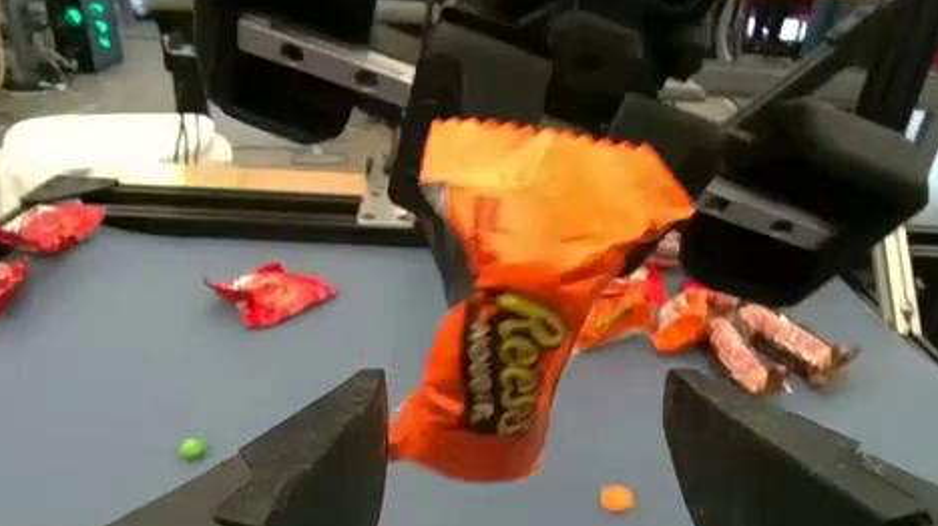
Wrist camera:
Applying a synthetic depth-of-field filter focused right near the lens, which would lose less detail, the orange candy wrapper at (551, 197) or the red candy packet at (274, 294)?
the orange candy wrapper
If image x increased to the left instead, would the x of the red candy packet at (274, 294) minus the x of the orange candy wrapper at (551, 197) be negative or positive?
positive
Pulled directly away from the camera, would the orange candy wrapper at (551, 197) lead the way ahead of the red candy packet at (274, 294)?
no
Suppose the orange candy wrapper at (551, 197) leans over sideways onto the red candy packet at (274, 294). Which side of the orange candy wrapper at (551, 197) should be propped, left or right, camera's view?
left
